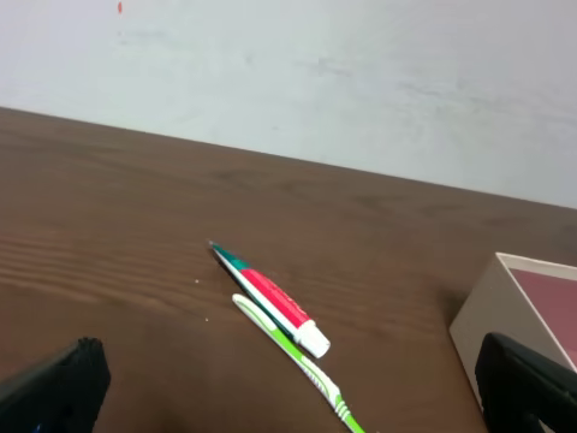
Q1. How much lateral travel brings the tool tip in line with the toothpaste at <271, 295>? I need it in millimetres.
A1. left 10 mm

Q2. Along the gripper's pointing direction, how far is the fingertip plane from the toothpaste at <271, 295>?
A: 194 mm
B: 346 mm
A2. A: 194 mm

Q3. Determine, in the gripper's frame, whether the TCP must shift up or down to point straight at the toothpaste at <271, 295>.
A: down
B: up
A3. A: down

